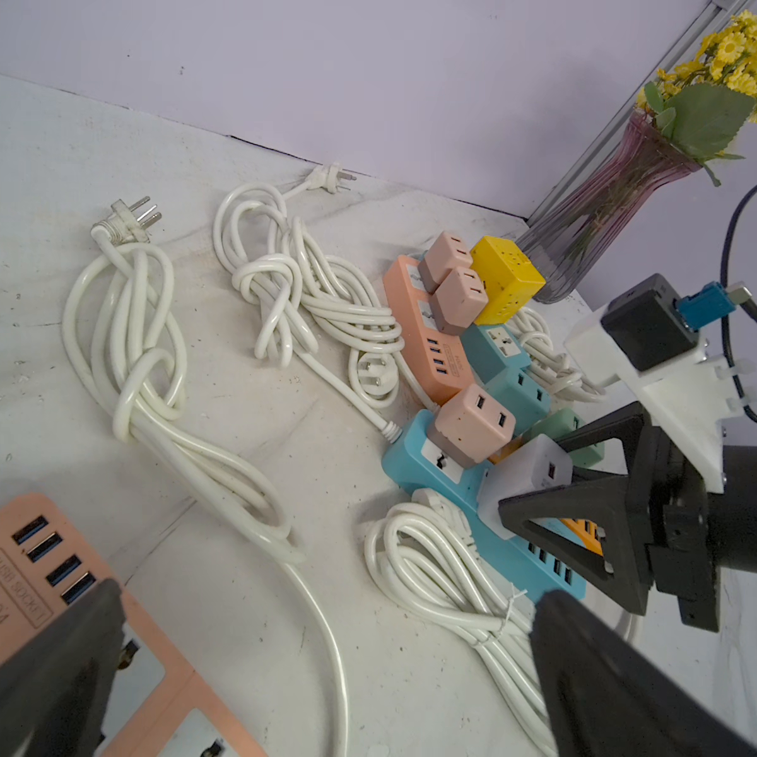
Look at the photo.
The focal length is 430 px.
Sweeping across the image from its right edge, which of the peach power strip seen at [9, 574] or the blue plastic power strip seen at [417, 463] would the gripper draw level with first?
the blue plastic power strip
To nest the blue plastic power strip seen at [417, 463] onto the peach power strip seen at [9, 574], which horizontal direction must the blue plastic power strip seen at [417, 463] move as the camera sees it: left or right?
left
